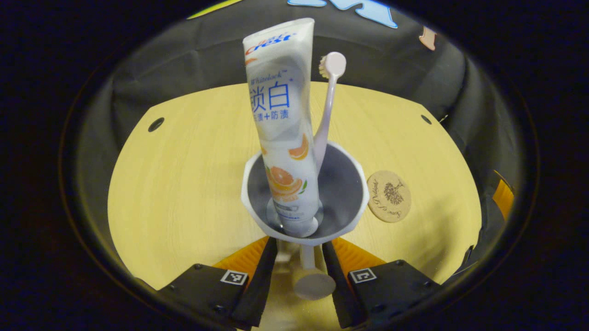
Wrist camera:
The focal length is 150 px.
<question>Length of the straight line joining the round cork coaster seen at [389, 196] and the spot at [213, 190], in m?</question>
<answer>0.275 meters</answer>
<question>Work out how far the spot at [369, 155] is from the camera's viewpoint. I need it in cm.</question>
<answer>24.5 centimeters</answer>
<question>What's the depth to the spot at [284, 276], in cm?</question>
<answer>13.0 centimeters</answer>
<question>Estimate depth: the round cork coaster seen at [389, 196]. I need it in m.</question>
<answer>0.205 meters</answer>
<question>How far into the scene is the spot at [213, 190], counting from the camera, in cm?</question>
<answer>18.5 centimeters</answer>
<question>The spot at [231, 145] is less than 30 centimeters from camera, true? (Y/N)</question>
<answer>Y</answer>
